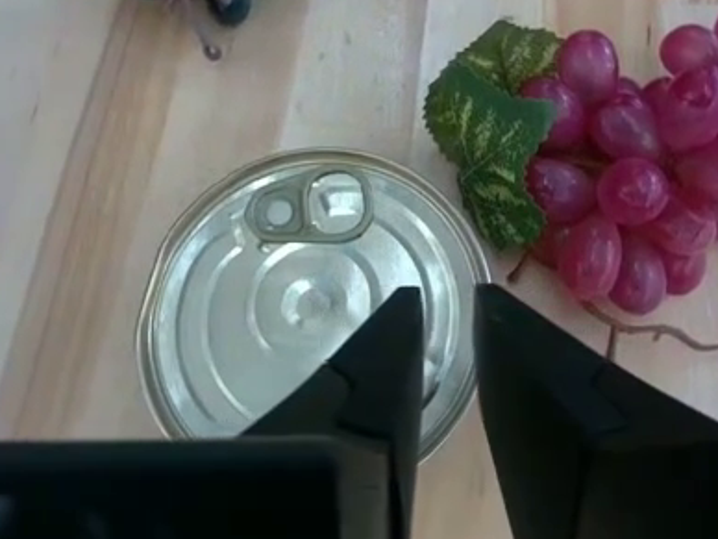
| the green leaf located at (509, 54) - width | 2.4 centimetres |
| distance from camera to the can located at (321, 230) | 15.6 centimetres |
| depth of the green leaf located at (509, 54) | 17.0 centimetres |
